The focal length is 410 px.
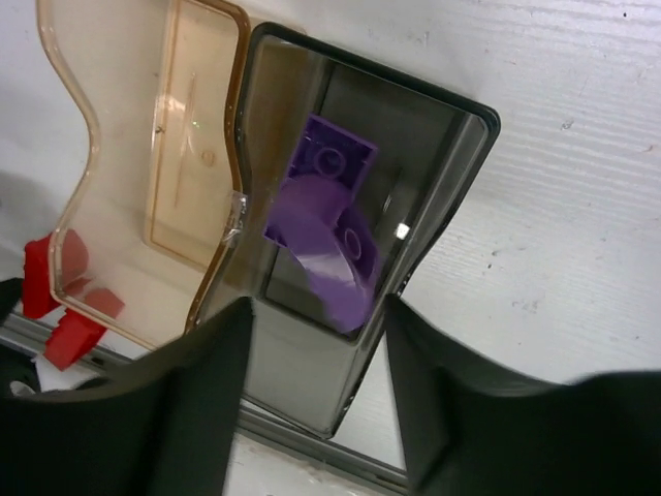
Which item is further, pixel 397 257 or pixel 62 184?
pixel 62 184

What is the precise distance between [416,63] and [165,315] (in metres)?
0.23

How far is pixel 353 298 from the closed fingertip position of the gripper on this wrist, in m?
0.01

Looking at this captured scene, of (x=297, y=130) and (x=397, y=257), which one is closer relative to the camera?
(x=297, y=130)

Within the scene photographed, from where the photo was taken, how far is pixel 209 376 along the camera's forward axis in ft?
0.29

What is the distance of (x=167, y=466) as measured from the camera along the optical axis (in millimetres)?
68

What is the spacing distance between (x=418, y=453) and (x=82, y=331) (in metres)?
0.27

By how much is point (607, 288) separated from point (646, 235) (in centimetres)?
2.9

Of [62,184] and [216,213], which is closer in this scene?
[216,213]

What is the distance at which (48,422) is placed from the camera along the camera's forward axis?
44mm

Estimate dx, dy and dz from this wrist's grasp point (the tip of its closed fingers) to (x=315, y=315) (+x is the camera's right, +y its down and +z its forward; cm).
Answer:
(-0.5, 1.9, 9.4)

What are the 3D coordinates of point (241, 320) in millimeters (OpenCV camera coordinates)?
(-27, 20, 120)

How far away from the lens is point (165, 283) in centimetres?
26.9

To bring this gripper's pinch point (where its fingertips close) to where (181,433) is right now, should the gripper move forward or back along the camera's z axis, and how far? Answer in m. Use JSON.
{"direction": "back", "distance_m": 0.075}

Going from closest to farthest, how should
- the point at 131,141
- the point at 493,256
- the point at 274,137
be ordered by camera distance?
the point at 274,137, the point at 493,256, the point at 131,141

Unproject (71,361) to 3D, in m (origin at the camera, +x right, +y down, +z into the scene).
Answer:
(-0.188, 0.079, 0.291)

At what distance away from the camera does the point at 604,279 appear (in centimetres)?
18.6

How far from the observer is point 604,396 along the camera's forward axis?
0.03 metres

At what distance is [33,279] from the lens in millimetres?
259

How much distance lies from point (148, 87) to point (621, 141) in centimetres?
22.2

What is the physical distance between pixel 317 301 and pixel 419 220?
0.256 feet

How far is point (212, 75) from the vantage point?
0.654ft

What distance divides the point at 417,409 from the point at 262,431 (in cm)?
25.8

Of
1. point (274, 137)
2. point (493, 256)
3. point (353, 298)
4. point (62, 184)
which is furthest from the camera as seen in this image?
point (62, 184)

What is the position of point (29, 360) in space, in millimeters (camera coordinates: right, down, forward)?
(-266, 96, 355)

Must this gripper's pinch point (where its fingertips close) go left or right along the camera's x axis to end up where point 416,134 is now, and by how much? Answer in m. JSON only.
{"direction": "right", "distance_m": 0.043}

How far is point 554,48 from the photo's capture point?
0.15 metres
